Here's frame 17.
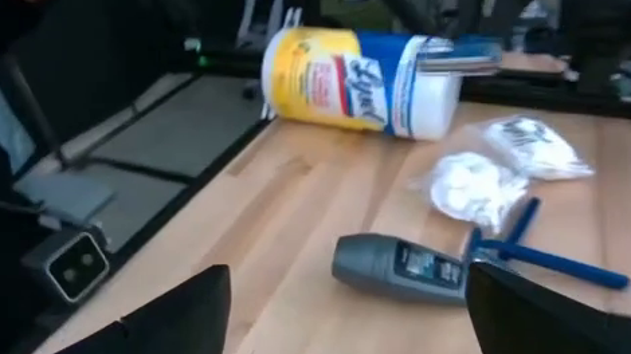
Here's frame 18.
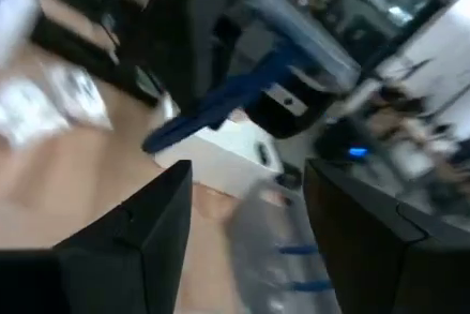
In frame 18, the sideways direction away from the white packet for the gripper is right.
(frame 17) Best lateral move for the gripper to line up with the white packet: right.
